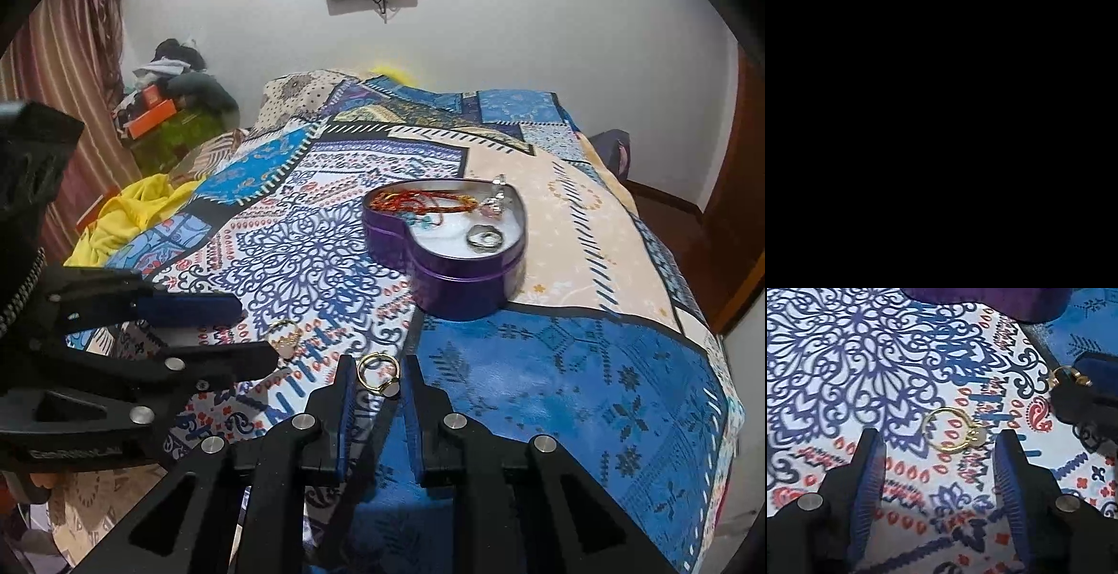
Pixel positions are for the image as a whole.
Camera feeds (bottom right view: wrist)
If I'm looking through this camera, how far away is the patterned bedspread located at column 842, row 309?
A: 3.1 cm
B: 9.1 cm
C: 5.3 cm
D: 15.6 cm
D: 15.6 cm
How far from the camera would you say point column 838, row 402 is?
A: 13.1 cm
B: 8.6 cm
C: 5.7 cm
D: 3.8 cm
A: 13.1 cm
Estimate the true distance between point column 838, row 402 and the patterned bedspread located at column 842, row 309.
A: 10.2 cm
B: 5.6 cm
B: 5.6 cm
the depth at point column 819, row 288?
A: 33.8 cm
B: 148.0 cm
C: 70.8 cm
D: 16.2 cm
D: 16.2 cm
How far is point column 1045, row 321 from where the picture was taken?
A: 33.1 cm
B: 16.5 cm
B: 16.5 cm
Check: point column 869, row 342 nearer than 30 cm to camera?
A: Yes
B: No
A: Yes
